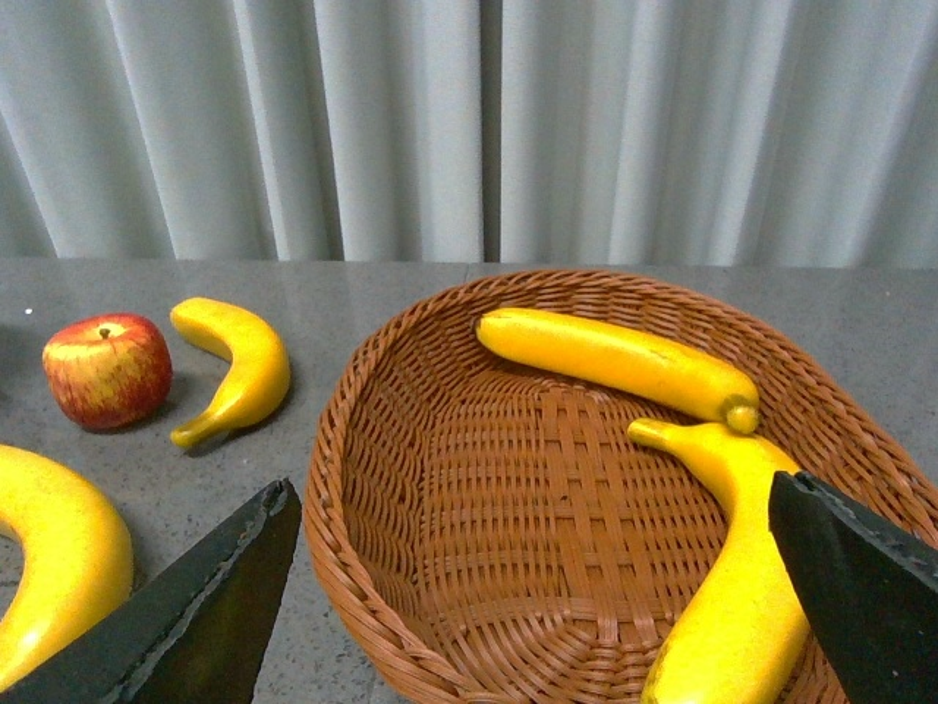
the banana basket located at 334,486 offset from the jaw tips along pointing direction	0.104 m
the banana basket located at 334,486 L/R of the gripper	Left
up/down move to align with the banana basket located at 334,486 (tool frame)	0.094 m down
